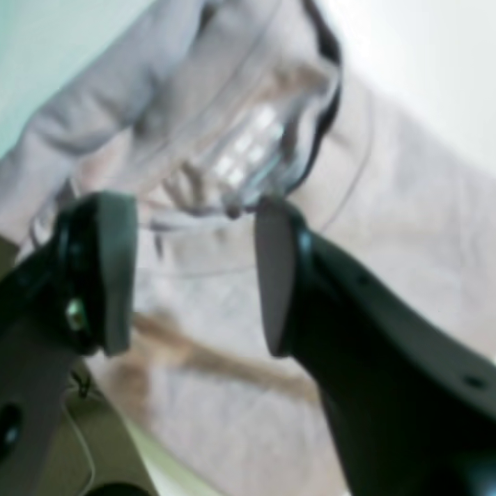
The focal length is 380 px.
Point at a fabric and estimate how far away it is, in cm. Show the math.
Pixel: (392, 197)
Edge pixels: (100, 384), (401, 110)
Size in the image = √((401 − 100)² + (384 − 110)²) = 407 px
Physical size ≈ 20.8 cm
Distance from the camera = focal length × physical size ÷ size in the image = 380 × 20.8 ÷ 407 = 19.4 cm
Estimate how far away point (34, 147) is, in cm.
17.9
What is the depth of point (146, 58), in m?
0.184
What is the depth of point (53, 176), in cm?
18.1
